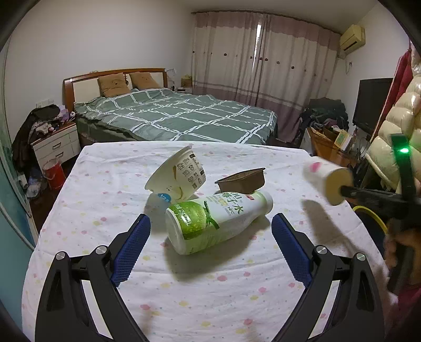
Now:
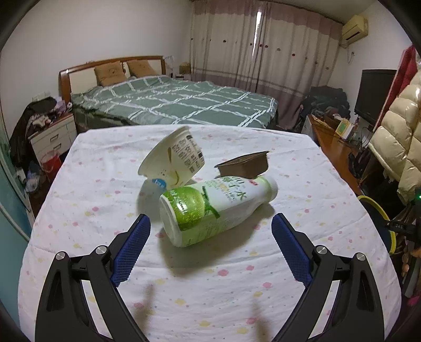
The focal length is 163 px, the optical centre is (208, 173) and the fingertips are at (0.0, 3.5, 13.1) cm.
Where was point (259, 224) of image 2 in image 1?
[255, 235]
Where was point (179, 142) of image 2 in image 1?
[183, 161]
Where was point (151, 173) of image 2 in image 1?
[157, 188]
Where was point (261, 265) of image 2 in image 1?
[257, 272]
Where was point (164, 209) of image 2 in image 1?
[170, 221]
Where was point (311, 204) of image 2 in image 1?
[306, 216]
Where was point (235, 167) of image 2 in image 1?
[234, 183]
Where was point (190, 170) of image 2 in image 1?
[193, 186]
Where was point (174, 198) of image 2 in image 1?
[179, 211]
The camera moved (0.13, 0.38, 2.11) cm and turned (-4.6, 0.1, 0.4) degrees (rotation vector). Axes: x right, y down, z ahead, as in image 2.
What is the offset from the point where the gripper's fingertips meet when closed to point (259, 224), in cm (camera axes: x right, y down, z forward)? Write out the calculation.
In image 1: (255, 235)
Lens distortion: small
Without the rotation = (255, 235) rotated by (4.6, -0.1, -0.4) degrees = (254, 220)
Shift in x = 254 − 259 = -5 px, too small to triangulate
Estimated depth ≈ 19.7 cm
Right of the camera ≈ 6.6 cm
Down from the camera ≈ 6.6 cm
Offset = (right, down, depth) − fingertips = (6.6, 6.6, 19.7) − (0.0, 3.5, 13.1) = (6.6, 3.1, 6.6) cm
Would closing now pinch that exact spot? no
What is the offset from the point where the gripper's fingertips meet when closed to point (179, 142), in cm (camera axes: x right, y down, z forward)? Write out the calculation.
In image 1: (183, 161)
Lens distortion: small
Without the rotation = (183, 161) rotated by (4.6, -0.1, -0.4) degrees = (182, 148)
Shift in y = 148 − 142 = 6 px, too small to triangulate
Estimated depth ≈ 18.4 cm
Right of the camera = (x − centre x) × depth ÷ focal length = (179 − 208) × 18.4 ÷ 163 = -3.3 cm
Down from the camera = (y − centre y) × depth ÷ focal length = (142 − 173) × 18.4 ÷ 163 = -3.5 cm
Offset = (right, down, depth) − fingertips = (-3.3, -3.5, 18.4) − (0.0, 3.5, 13.1) = (-3.3, -7.0, 5.3) cm
Would closing now pinch that exact spot? no
